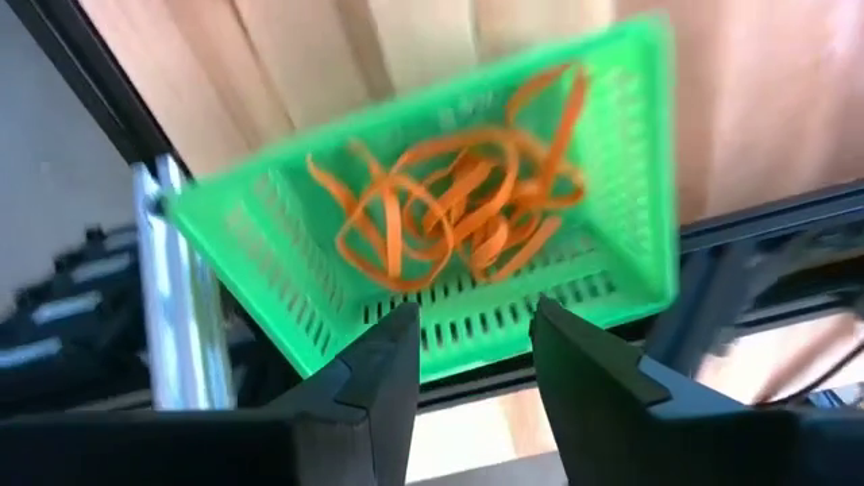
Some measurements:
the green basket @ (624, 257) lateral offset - Right: 0.07 metres
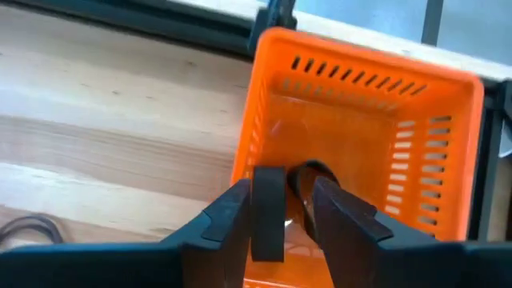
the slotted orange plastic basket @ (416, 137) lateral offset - Right: 0.08 metres
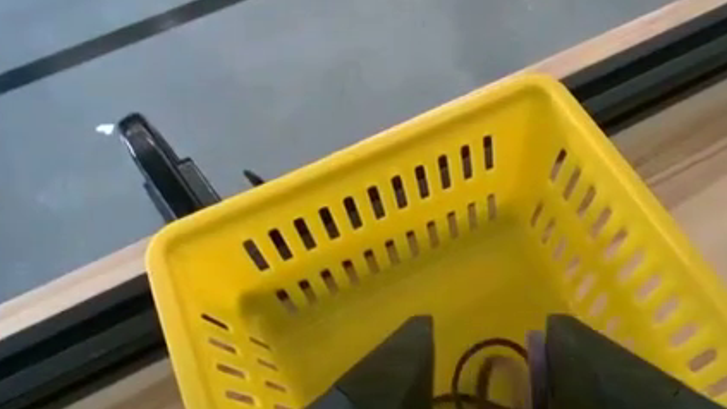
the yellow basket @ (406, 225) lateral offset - Left: 0.02 metres
